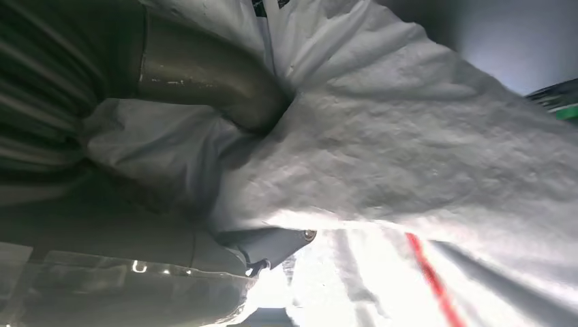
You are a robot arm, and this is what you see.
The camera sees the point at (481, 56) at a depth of 30 centimeters.
